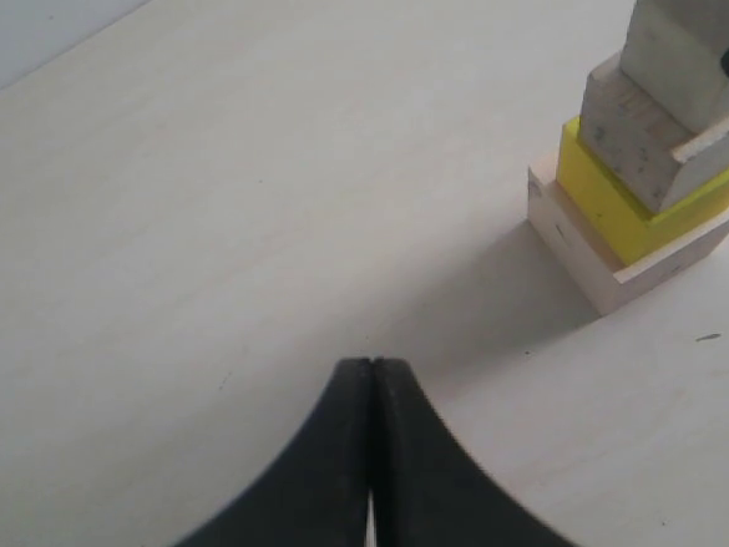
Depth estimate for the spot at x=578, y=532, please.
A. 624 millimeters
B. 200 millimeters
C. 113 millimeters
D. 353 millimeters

D. 353 millimeters

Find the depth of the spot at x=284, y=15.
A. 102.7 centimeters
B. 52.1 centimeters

B. 52.1 centimeters

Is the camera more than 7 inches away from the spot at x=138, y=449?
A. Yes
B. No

A. Yes

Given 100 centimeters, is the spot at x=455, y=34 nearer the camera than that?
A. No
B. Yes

B. Yes

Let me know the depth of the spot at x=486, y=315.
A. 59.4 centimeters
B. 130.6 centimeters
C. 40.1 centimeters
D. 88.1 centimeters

C. 40.1 centimeters

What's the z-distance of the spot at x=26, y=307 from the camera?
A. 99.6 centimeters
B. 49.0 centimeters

B. 49.0 centimeters

